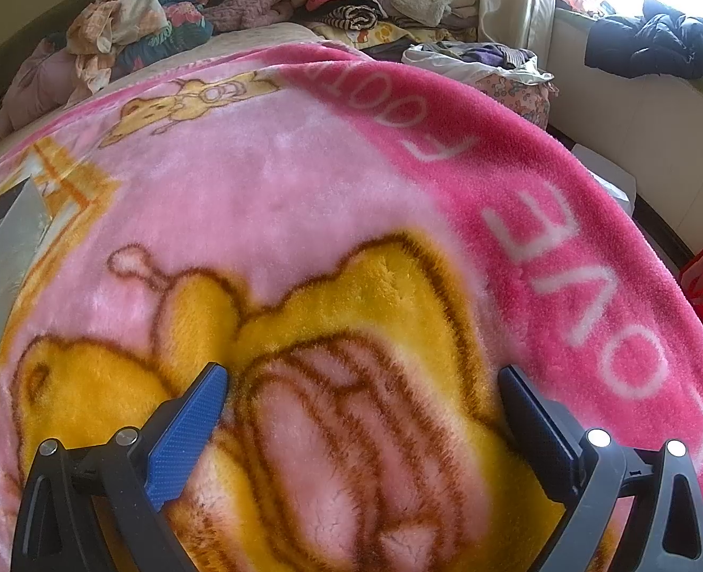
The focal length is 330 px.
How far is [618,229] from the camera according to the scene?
0.374 feet

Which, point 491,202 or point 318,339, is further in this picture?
point 491,202

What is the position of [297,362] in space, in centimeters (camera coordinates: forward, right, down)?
(9.8, -1.7, 2.4)

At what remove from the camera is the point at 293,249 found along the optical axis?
0.130 m

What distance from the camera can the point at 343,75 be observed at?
23.3 cm

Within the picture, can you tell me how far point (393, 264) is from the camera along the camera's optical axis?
0.387ft

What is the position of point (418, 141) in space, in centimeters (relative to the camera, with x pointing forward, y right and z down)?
(17.6, 3.9, -8.5)

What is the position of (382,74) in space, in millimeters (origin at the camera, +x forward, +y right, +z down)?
(212, 22, -162)

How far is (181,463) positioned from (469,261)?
0.379 ft

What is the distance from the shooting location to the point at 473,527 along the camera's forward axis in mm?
64

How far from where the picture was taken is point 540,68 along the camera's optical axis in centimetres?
102.4

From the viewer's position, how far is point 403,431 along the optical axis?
83mm

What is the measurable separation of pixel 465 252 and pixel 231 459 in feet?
0.350

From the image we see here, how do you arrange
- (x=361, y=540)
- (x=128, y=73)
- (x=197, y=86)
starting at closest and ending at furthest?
(x=361, y=540) → (x=197, y=86) → (x=128, y=73)

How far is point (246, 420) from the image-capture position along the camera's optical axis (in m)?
0.087

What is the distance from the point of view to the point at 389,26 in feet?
3.400

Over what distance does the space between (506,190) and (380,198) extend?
2.31 inches

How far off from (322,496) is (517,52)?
1.377 metres

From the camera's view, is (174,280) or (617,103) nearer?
(174,280)

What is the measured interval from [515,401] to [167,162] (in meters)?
0.234

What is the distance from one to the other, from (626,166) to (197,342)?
145.0cm

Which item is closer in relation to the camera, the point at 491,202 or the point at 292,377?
the point at 292,377

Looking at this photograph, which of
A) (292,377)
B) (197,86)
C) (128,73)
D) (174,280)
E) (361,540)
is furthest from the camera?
(128,73)
